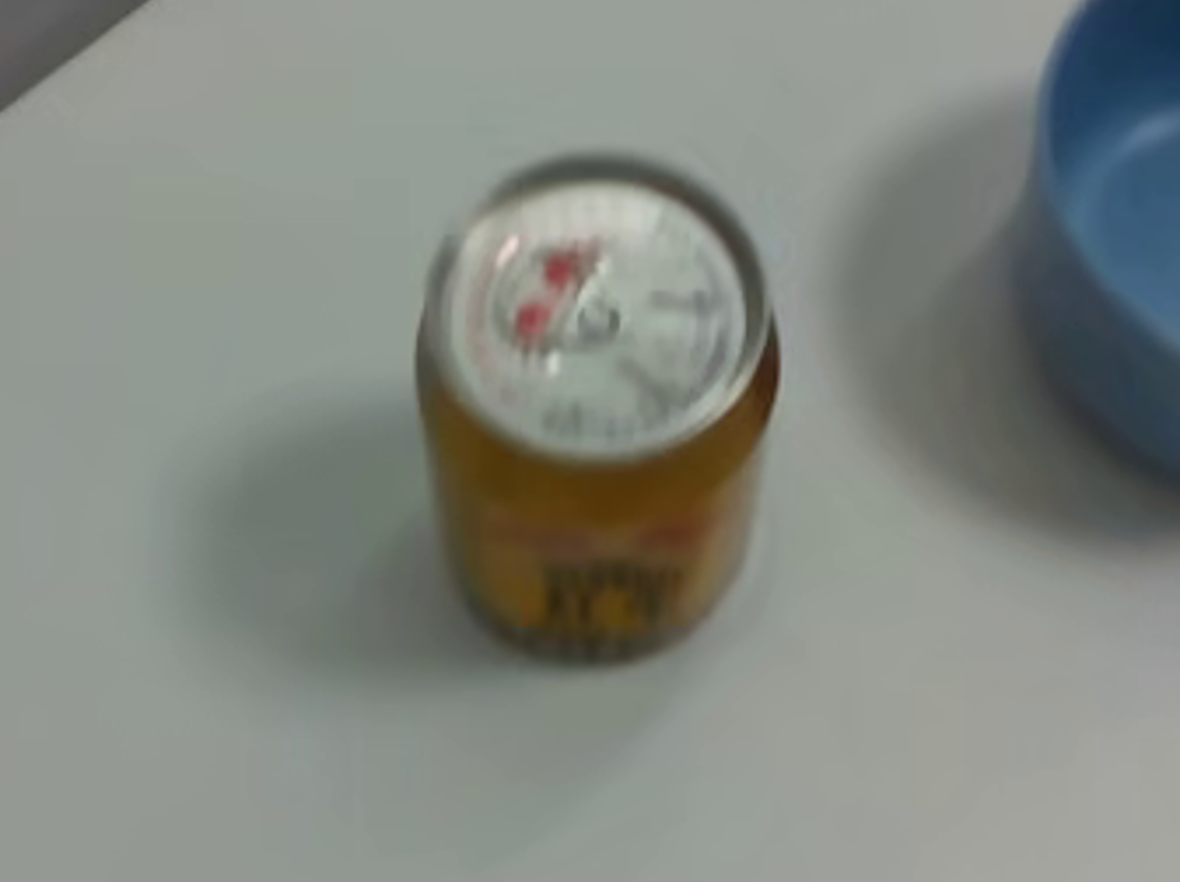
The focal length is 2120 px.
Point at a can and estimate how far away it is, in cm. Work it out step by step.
Pixel: (593, 327)
Endpoints: (421, 406), (772, 406)
Size in the image = 772 - 421 = 351 px
Physical size ≈ 6.0 cm
Distance from the camera = focal length · physical size / size in the image = 2120 · 6.0 / 351 = 36.2 cm
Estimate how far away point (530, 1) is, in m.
0.505
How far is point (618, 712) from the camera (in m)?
0.424
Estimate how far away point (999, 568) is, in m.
0.434
